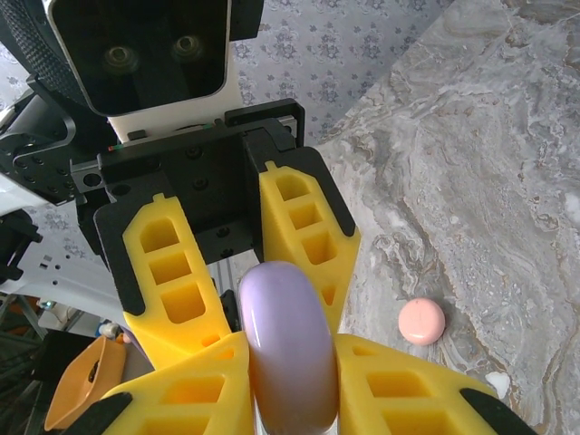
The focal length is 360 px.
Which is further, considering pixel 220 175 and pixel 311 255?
pixel 220 175

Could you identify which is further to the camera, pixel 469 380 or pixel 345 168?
pixel 345 168

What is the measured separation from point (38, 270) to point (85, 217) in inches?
13.77

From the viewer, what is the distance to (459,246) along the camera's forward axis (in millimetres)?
399

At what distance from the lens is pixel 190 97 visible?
0.11m

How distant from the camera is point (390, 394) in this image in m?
0.07

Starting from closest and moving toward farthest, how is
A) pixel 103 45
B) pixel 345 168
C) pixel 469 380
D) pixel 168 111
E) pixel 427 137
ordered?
pixel 469 380 < pixel 103 45 < pixel 168 111 < pixel 427 137 < pixel 345 168

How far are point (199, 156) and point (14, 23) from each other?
2.56 inches

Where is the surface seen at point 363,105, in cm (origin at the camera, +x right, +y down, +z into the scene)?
(13.7, -21.2, 66.7)

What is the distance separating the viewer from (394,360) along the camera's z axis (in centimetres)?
7.3

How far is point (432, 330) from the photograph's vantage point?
1.170ft

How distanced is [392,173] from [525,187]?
184 millimetres

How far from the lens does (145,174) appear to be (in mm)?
126

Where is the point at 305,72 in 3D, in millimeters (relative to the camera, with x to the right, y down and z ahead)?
(29, -285, 690)

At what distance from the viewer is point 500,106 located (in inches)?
17.63

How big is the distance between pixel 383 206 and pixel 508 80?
0.749ft

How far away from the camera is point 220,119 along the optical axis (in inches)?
5.87

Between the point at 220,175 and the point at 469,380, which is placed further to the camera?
the point at 220,175

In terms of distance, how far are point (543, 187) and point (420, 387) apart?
384mm

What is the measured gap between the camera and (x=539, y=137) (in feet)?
1.28

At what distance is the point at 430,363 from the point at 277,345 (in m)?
0.03

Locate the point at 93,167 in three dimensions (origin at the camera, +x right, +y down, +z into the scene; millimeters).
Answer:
(-72, -19, 129)

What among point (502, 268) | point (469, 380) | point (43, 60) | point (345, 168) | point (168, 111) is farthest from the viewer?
point (345, 168)
